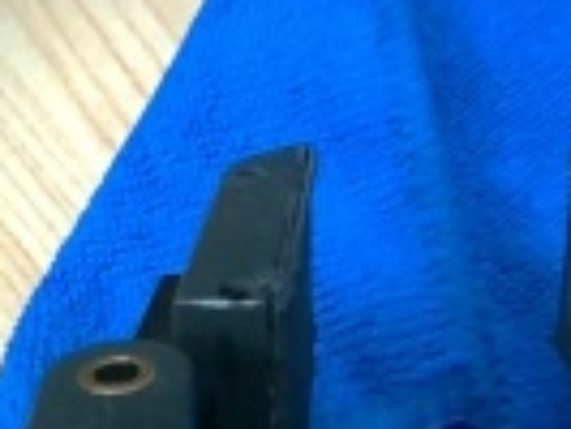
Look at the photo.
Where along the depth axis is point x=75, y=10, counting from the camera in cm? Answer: 18.5
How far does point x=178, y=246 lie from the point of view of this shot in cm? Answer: 13.1
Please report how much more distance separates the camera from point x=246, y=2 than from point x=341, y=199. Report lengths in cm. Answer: 2.4
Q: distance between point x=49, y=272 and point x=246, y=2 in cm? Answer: 5.6
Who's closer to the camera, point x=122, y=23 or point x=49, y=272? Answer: point x=49, y=272
